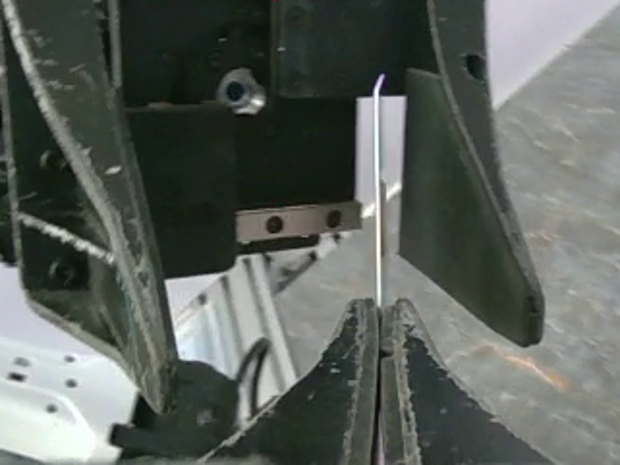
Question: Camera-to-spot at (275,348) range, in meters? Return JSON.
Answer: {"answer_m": 0.716}

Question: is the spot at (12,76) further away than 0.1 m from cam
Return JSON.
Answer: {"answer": true}

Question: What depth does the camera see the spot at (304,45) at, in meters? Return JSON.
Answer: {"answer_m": 0.242}

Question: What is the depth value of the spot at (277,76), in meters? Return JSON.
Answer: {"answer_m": 0.246}

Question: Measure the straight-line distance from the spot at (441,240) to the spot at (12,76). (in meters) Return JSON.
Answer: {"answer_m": 0.118}

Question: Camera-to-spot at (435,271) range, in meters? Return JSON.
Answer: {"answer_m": 0.235}

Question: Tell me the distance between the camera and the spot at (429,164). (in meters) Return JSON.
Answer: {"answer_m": 0.234}

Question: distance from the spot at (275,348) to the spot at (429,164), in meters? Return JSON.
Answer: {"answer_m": 0.500}

